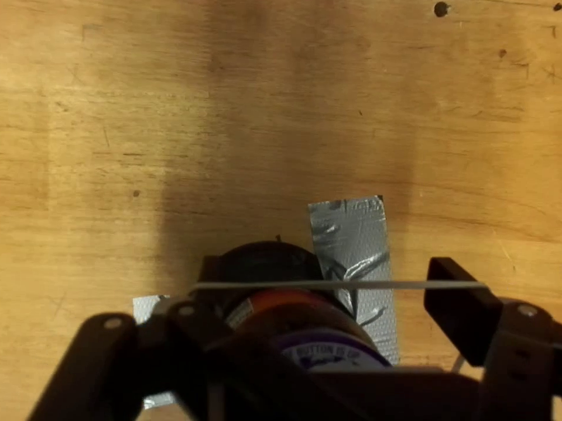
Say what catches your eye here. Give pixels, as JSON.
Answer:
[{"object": "elastic band", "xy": [338, 285]}]

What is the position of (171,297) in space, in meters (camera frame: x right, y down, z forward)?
(-0.069, 0.055, 0.265)

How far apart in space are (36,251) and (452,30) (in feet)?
0.974

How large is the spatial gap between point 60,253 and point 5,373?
0.082 m

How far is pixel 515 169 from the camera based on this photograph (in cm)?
29.5

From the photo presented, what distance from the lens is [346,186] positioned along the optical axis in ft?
0.915

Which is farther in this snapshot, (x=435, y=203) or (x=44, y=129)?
(x=435, y=203)

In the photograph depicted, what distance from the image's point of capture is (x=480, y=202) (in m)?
0.292

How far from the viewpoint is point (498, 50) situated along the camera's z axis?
290 mm

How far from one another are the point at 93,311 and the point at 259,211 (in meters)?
0.120

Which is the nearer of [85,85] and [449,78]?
[85,85]

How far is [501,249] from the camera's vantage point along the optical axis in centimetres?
29.6

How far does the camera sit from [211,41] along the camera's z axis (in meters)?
0.264

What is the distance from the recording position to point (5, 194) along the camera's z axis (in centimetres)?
24.8

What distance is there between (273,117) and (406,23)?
104 mm

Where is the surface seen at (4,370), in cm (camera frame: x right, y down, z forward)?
(-17.0, 9.8, 25.1)

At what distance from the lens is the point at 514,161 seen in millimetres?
295
